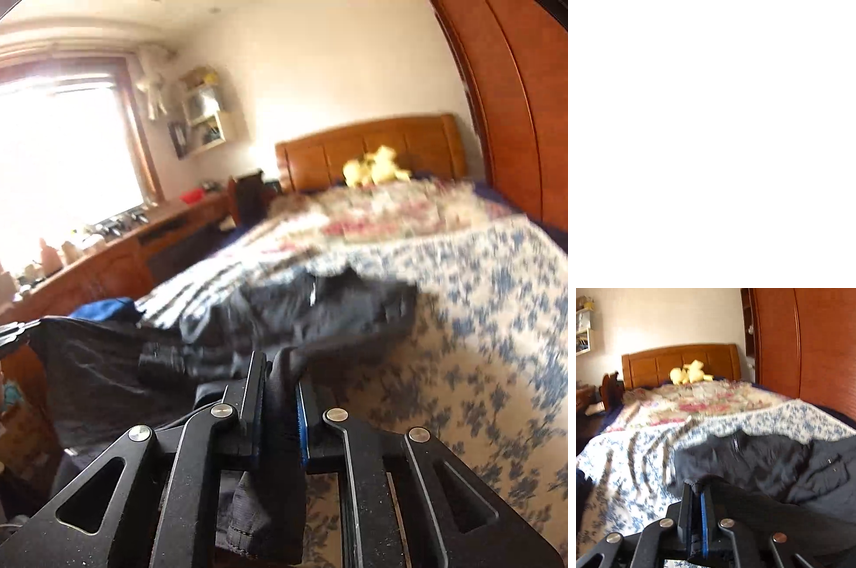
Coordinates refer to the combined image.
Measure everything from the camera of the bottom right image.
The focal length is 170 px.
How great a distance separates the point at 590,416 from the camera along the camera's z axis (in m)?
1.343

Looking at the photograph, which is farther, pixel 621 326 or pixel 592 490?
pixel 621 326

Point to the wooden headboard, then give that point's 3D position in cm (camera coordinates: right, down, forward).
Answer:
(680,360), at (-39.6, -81.2, 189.7)

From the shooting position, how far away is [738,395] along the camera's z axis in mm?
1455

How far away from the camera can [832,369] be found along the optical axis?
0.916 metres

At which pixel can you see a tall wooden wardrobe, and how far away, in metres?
(822,343), 0.932 metres

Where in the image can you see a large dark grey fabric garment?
(794, 465)

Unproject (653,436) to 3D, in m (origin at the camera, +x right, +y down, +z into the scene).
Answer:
(-0.299, 0.036, 0.777)

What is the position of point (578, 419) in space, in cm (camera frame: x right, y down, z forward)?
(-132.3, -11.7, 126.2)

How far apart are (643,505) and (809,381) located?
4.393 ft

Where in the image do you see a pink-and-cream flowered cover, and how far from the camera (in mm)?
(697, 398), 1472 mm

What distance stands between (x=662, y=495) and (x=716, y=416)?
2.176 feet

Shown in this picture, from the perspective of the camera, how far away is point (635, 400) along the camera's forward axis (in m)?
1.445

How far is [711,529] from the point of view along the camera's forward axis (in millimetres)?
69

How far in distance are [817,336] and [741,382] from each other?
110.3 centimetres

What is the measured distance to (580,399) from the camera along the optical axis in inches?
53.00

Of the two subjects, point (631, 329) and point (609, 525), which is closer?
point (609, 525)

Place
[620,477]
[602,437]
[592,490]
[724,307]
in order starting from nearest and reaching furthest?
[592,490]
[620,477]
[602,437]
[724,307]

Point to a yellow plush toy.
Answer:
(689, 372)

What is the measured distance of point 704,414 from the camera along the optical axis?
3.483 feet

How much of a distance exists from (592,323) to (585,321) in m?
0.176

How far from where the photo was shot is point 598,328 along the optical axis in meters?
1.467
